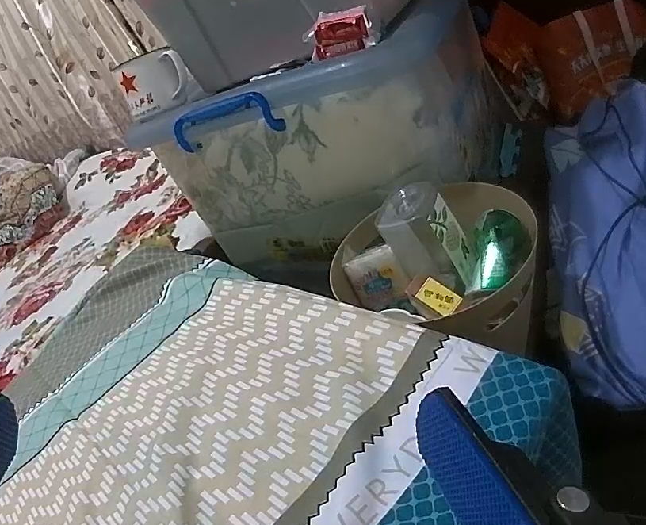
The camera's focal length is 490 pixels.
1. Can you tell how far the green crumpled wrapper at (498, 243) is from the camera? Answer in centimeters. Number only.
43.6
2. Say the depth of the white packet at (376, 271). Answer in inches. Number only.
20.5
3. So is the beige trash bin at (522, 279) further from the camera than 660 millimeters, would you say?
Nope.
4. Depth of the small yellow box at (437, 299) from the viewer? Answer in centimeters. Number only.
42.7
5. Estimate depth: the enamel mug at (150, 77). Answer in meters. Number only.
0.624
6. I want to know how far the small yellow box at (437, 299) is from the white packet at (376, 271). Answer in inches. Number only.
4.2
